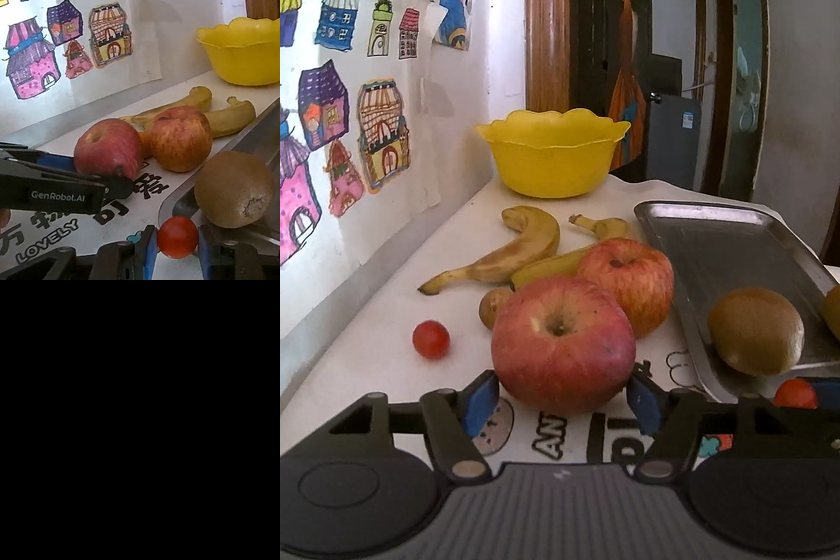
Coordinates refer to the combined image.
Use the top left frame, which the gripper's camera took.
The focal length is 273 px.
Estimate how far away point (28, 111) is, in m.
0.336
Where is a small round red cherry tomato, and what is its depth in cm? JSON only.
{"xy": [176, 237], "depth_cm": 13.5}
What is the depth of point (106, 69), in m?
0.411
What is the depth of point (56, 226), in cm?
22.2
